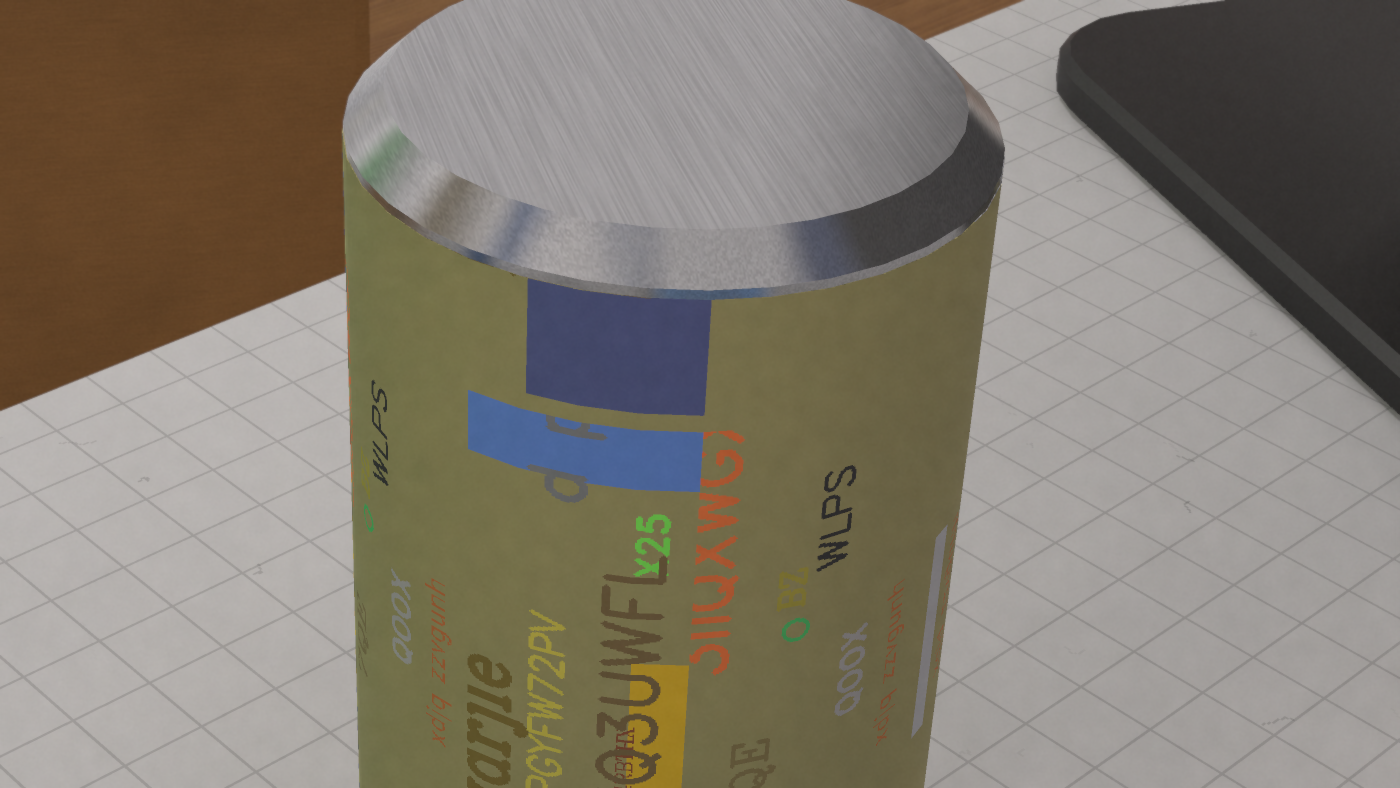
far object point [1309, 35] vs point [874, 304] ... point [1309, 35]
more distant of point [347, 543] / point [350, 72] ... point [350, 72]
point [874, 304] to point [347, 543] straight line (cm) ... 17.4
point-to-point distance point [426, 10]–point [832, 6] (cm) ... 180.9
